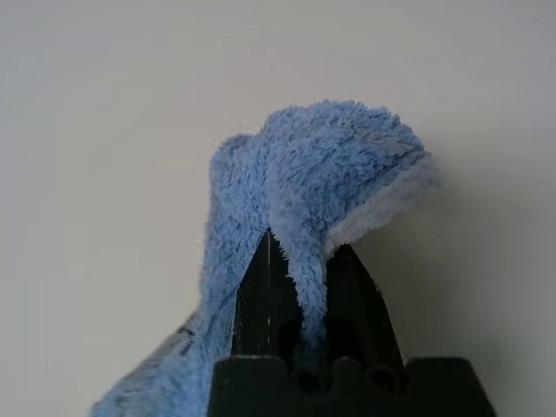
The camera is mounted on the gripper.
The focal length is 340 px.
Please tell me the depth of the point at <218, 399> as seen from the camera. Answer: The depth is 56mm.
Of the point at <267, 160> and the point at <314, 352>, which one is farther from the camera? Answer: The point at <267, 160> is farther.
Can you tell how far the point at <380, 234> is from the camera? Answer: Depth: 148mm.
